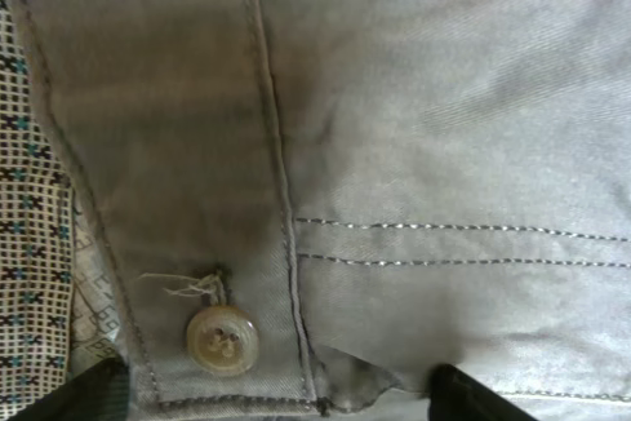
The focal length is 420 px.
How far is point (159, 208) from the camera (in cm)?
8.4
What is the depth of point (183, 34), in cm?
7.5
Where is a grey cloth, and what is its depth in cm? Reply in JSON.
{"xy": [410, 156], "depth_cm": 8.8}
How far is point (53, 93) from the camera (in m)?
0.08
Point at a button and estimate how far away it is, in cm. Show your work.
Pixel: (223, 342)
Edge pixels: (187, 340), (258, 340)
Size in the image = 258 - 187 = 71 px
Real size ≈ 1.5 cm
Distance = focal length × real size / size in the image = 420 × 1.5 / 71 = 8.9 cm
